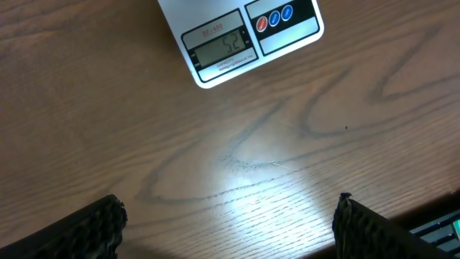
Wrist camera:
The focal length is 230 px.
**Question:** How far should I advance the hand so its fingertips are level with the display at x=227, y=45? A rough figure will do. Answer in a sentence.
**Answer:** Along where the gripper points, the separation between its tips and the display at x=227, y=45 is 19 centimeters.

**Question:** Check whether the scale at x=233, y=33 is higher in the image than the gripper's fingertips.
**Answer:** Yes.

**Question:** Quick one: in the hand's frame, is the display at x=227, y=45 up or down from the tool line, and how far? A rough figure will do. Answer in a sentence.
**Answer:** The up/down move of the end effector in its own frame that lines it up with the display at x=227, y=45 is 4 centimeters up.

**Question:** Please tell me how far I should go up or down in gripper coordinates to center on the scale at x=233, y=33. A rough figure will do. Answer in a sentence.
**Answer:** In the tool frame, the vertical correction needed to align with the scale at x=233, y=33 is 6 centimeters up.

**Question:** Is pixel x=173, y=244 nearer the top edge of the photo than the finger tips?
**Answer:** No.

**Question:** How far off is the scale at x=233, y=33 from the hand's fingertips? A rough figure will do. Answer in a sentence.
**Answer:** The separation between the fingertips and the scale at x=233, y=33 measures 20 centimeters.

